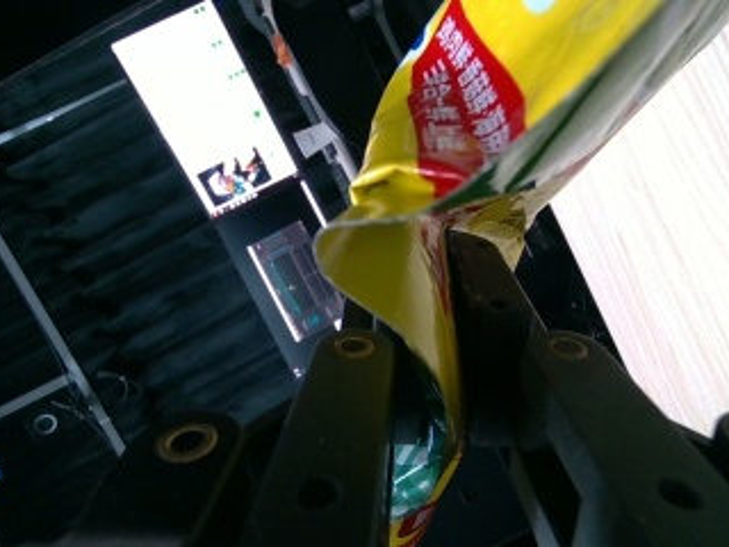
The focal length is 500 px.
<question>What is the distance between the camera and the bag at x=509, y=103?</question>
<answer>0.09 m</answer>
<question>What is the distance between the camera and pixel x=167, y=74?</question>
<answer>1.78 m</answer>
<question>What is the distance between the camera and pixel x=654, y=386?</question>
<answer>0.52 m</answer>
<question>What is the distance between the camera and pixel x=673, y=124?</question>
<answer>0.32 m</answer>
